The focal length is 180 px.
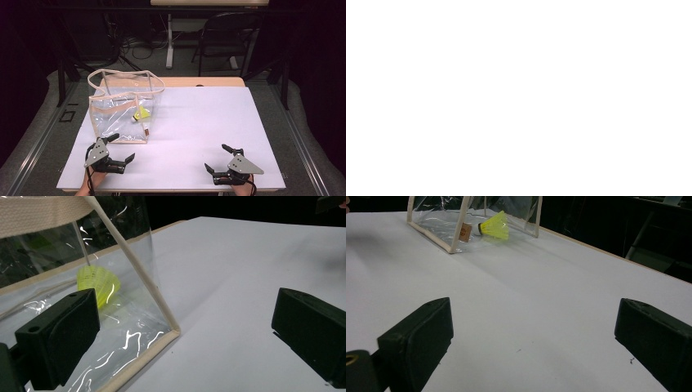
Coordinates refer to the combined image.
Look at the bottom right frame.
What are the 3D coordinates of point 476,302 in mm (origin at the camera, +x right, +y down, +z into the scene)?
(-52, 11, 222)

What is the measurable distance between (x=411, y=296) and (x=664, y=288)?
1.393 ft

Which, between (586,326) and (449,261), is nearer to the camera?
(586,326)

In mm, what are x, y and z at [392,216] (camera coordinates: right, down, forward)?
(-314, -192, 439)

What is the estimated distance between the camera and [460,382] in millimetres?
140

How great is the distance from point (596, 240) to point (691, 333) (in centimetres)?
185.9

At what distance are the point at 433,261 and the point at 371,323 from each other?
0.14 m

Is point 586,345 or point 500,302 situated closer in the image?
point 586,345

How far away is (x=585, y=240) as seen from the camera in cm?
177.8

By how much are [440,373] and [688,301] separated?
0.40 metres

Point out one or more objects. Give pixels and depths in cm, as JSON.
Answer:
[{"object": "bag", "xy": [458, 227], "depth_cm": 31.0}]

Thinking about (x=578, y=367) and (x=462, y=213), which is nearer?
(x=578, y=367)

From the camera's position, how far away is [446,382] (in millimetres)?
138

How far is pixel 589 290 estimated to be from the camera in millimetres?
288

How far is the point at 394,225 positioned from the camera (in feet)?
1.29

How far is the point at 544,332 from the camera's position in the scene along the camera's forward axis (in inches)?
7.76

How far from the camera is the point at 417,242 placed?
13.39 inches

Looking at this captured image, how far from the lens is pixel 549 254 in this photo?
393 millimetres
